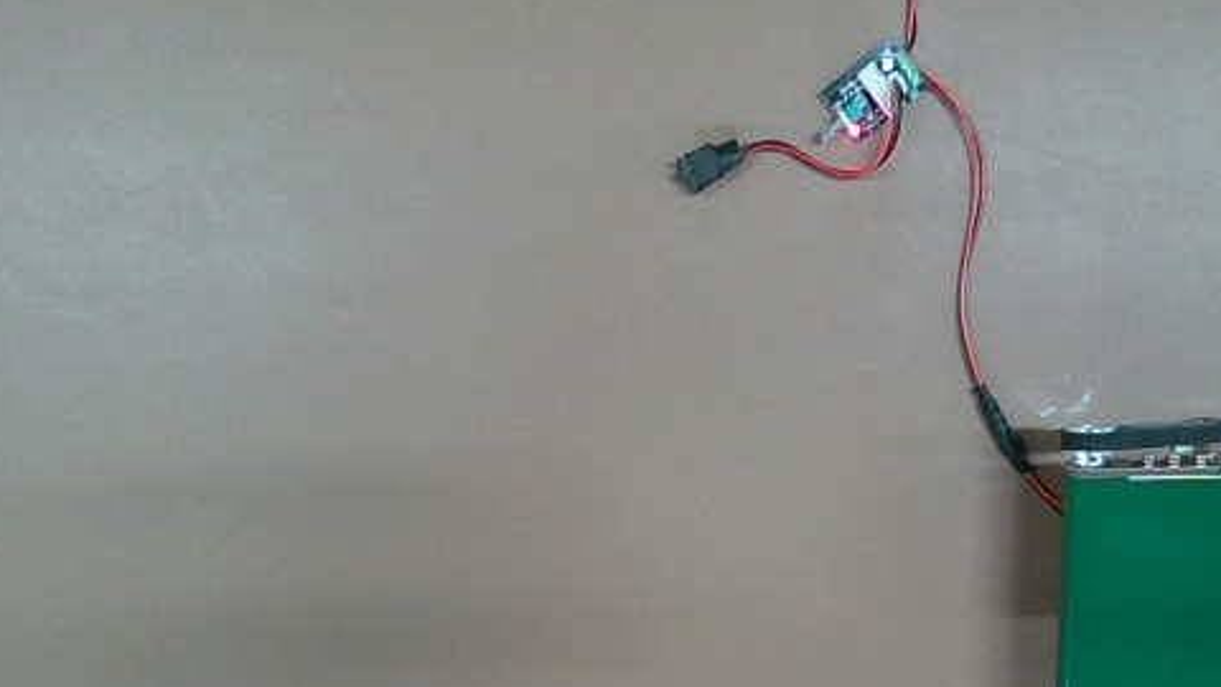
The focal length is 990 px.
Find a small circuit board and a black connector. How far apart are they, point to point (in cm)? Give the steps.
Small circuit board: at (881, 82), depth: about 54.7 cm
Black connector: at (705, 164), depth: about 55.2 cm
Difference in the image plane: about 10.7 cm
Depth difference = 55.2 - 54.7 = 0.5 cm
Distance = sqrt(difference in the image plane^2 + depth difference^2) = sqrt(10.7^2 + 0.5^2) = 10.7 cm
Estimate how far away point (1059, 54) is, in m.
0.553
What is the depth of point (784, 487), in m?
0.600
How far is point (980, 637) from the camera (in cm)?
61.7
